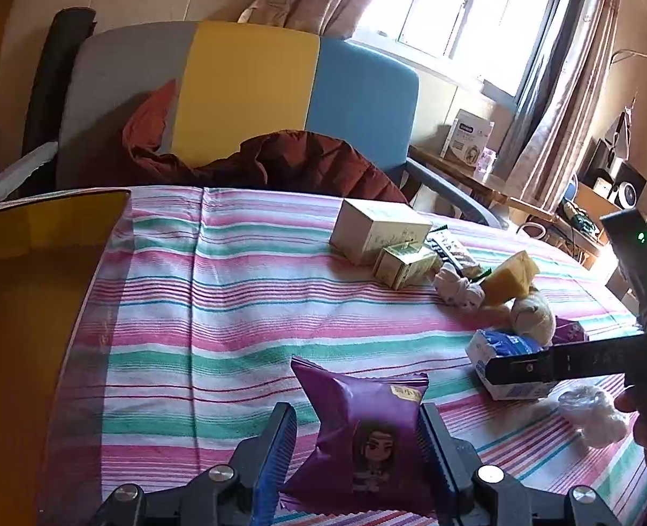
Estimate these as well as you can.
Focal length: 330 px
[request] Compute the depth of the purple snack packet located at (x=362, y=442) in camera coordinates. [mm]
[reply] 86 millimeters
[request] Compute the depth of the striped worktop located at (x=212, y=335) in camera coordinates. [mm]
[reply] 203 millimeters
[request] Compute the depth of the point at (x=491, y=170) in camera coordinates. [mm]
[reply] 1512 millimeters
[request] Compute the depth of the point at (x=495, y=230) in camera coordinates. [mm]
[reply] 620 millimeters
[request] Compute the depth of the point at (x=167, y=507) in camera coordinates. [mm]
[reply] 59 millimeters
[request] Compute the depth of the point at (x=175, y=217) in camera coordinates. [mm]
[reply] 323 millimeters
